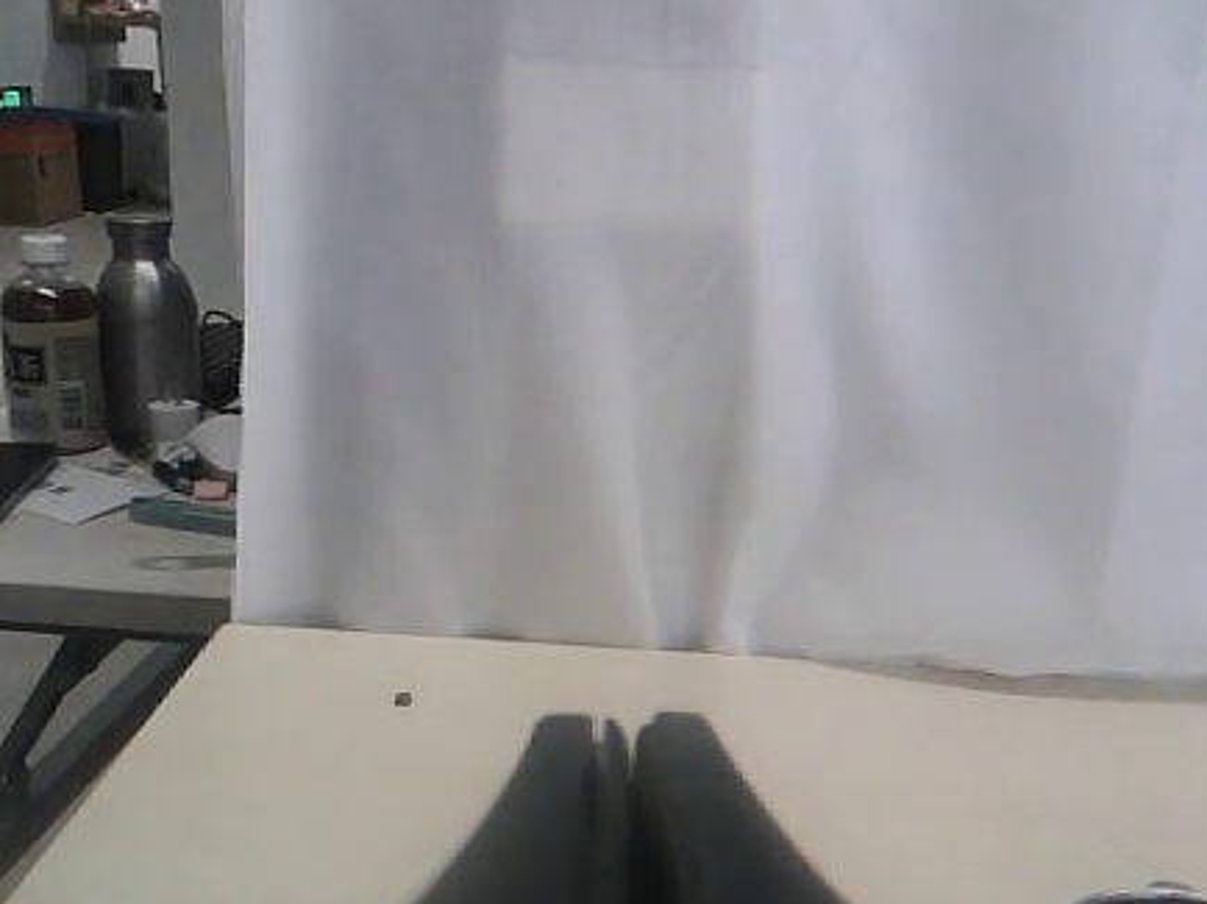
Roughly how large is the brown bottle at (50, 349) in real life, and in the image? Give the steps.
Physical span ≈ 16.1 cm
Opposite edges: (40, 233), (60, 449)
Span in the image = √((60 - 40)² + (449 - 233)²) = 217 px
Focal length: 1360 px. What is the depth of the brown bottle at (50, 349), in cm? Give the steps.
Depth = focal length × physical span / span in the image = 1360 × 16.1 / 217 = 100.9 cm
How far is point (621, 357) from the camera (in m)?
0.663
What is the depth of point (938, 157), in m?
0.632
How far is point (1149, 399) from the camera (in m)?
0.660
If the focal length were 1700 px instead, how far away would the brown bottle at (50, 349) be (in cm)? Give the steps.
Depth = focal length × physical span / span in the image = 1700 × 16.1 / 217 = 126.1 cm
